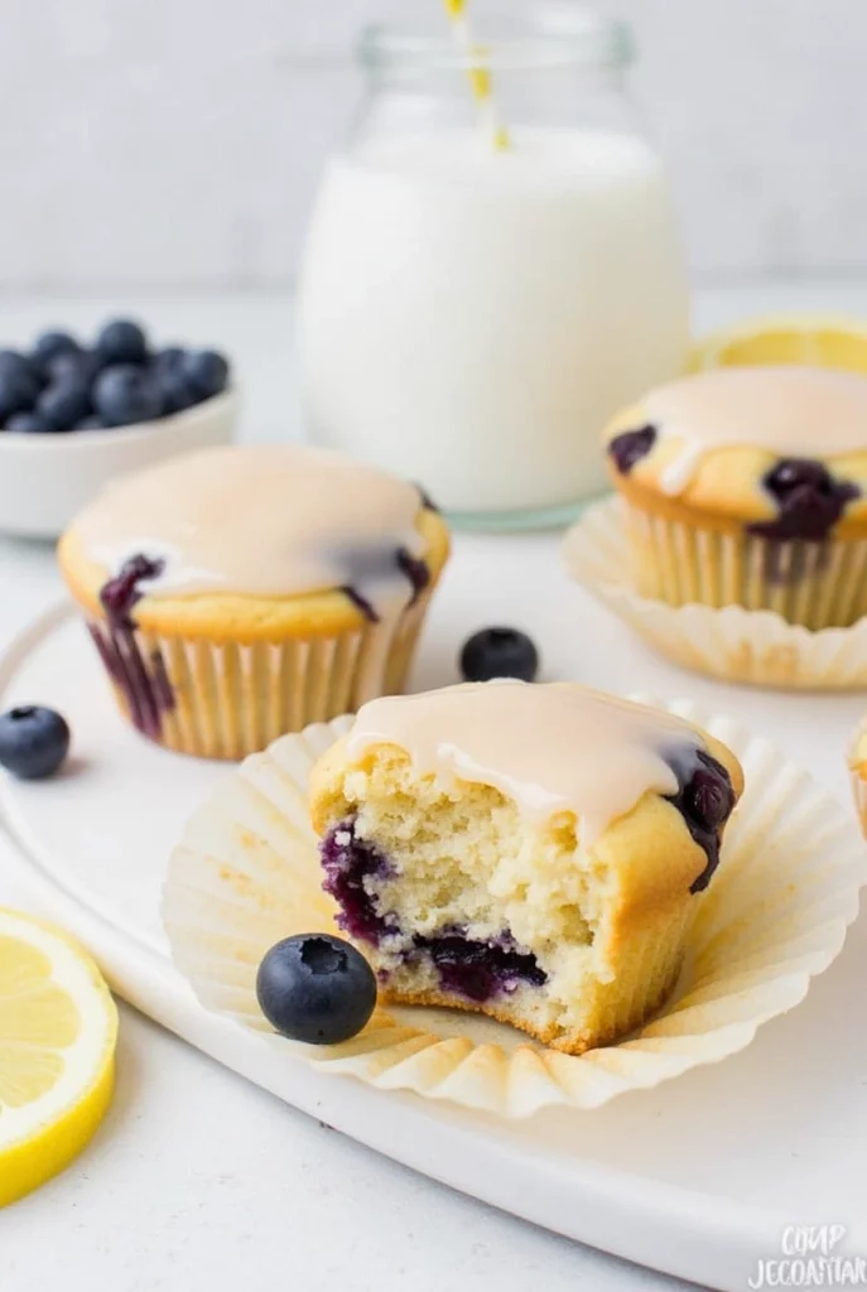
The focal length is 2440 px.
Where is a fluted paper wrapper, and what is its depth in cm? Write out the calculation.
Pixel: (251, 683)
Edge pixels: (116, 695), (409, 664)
Apparent span = sqrt((409 - 116)^2 + (695 - 664)^2) = 295 px
True span ≈ 5.4 cm
Depth = focal length * true span / apparent span = 2440 * 5.4 / 295 = 44.7 cm
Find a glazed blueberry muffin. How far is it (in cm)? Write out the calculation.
Pixel: (524, 852)
Edge pixels: (314, 820), (709, 878)
Apparent span = sqrt((709 - 314)^2 + (878 - 820)^2) = 399 px
True span ≈ 6.0 cm
Depth = focal length * true span / apparent span = 2440 * 6.0 / 399 = 36.7 cm
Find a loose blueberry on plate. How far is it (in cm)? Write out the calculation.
Pixel: (316, 988)
Edge pixels: (259, 967), (372, 1011)
Apparent span = sqrt((372 - 259)^2 + (1011 - 967)^2) = 121 px
True span ≈ 1.8 cm
Depth = focal length * true span / apparent span = 2440 * 1.8 / 121 = 36.3 cm
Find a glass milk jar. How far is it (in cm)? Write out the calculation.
Pixel: (492, 271)
Edge pixels: (457, 524), (524, 32)
Apparent span = sqrt((524 - 457)^2 + (524 - 32)^2) = 497 px
True span ≈ 10.8 cm
Depth = focal length * true span / apparent span = 2440 * 10.8 / 497 = 53.0 cm
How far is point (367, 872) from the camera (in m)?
0.38
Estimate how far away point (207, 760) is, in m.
0.46
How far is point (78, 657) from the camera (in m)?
0.50
